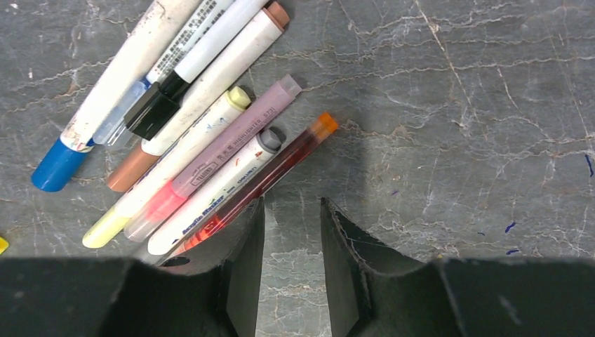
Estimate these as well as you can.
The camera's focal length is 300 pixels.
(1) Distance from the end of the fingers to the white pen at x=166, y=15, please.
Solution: 10.1 centimeters
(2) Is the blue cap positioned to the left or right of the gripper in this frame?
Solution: left
